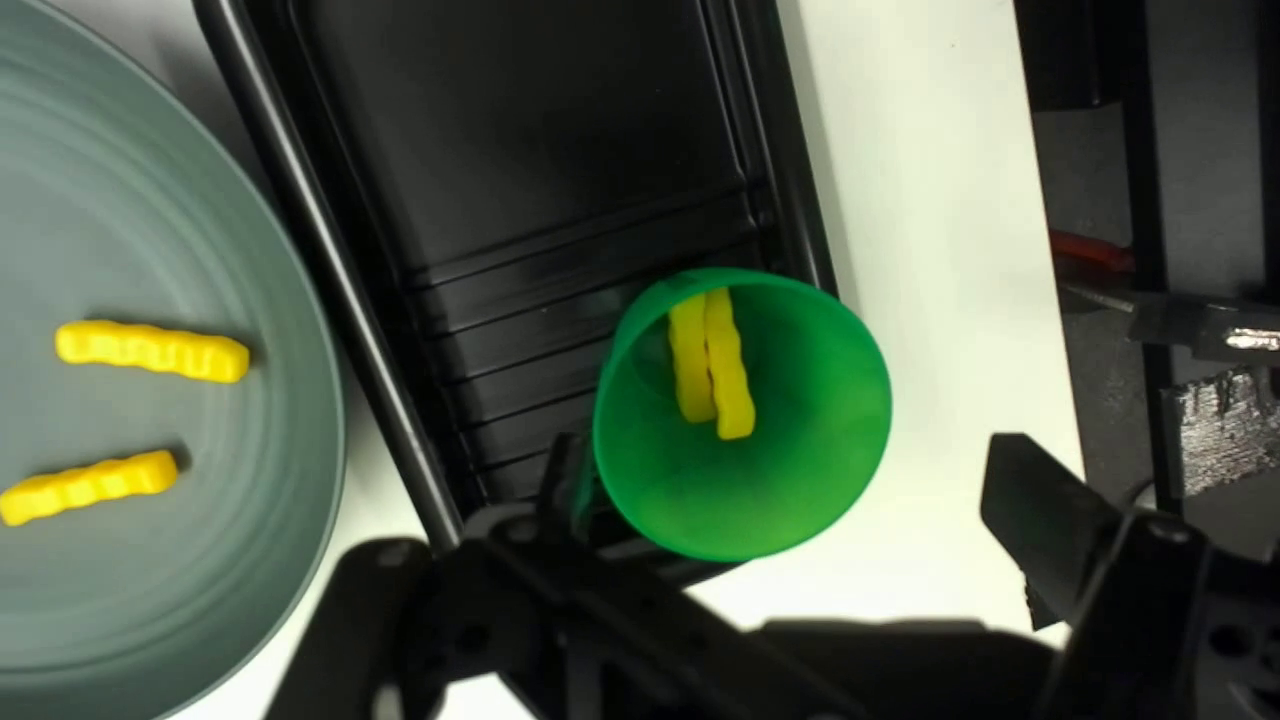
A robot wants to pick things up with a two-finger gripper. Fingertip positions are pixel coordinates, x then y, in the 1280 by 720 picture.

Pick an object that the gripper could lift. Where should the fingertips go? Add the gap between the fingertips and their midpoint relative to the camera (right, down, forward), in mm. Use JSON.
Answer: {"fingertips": [[51, 332], [267, 366]], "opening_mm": 66, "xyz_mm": [-156, -4, 238]}

